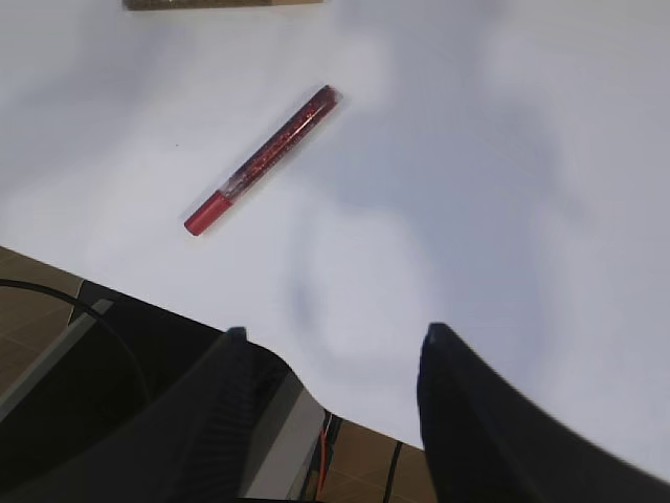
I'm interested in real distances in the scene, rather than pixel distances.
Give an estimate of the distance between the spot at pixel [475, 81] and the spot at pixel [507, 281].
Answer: Roughly 0.130 m.
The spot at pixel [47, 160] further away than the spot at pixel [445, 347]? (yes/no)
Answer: Yes.
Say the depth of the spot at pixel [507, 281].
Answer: Roughly 0.333 m.
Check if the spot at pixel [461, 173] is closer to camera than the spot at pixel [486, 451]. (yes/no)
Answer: No.
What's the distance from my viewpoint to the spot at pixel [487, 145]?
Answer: Roughly 0.332 m.
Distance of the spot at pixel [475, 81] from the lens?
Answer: Roughly 0.332 m.
